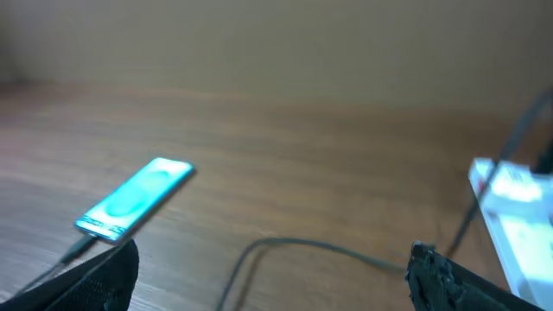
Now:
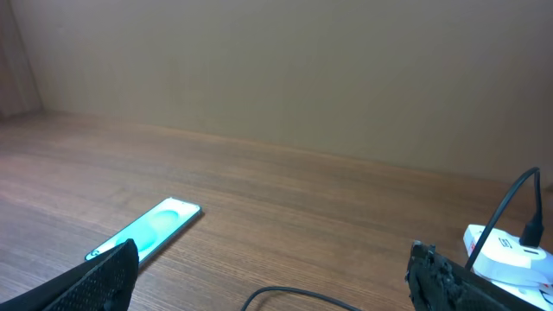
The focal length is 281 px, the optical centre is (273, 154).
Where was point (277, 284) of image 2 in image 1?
[274, 236]
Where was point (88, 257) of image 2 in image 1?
[78, 222]
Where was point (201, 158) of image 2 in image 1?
[192, 116]
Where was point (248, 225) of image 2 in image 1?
[242, 179]
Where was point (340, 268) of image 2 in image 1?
[339, 215]
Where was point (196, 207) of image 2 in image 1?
[187, 166]
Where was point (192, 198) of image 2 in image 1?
[185, 157]
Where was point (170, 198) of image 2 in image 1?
[159, 158]
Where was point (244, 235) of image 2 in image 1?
[238, 190]
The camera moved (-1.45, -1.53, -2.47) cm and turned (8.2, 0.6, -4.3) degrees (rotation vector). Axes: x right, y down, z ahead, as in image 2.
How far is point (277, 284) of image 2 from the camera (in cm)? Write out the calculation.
Same point in image 1: (274, 236)
Lens distortion: small
Corrected for the turn = (274, 236) rotated by (-8.2, -0.6, 4.3) degrees = (263, 282)
Disparity in x = 263 - 277 = -14 px
Pixels from centre = 263 - 273 = -10 px
Depth = (focal length * move right - pixels from centre * move ahead) / disparity = (281 * (-1.45) - (-10) * (-2.47)) / (-14) = (-407.45 - 24.7) / (-14) = -432.15 / (-14) = 30.9 cm
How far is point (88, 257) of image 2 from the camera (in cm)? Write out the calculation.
Same point in image 1: (78, 222)
Lens distortion: small
Corrected for the turn = (78, 222) rotated by (-8.2, -0.6, 4.3) degrees = (59, 251)
Disparity in x = 59 - 88 = -29 px
Pixels from centre = 59 - 273 = -214 px
Depth = (focal length * move right - pixels from centre * move ahead) / disparity = (281 * (-1.45) - (-214) * (-2.47)) / (-29) = (-407.45 - 528.58) / (-29) = -936.03 / (-29) = 32.3 cm
